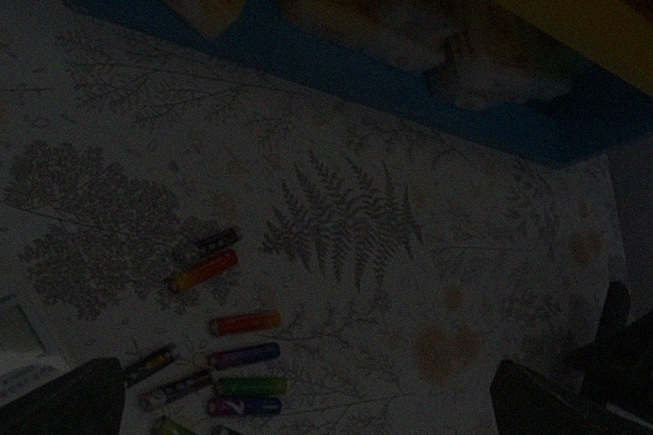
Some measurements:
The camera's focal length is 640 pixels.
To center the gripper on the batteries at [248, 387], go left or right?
left
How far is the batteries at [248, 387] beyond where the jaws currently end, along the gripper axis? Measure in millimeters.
~104 millimeters
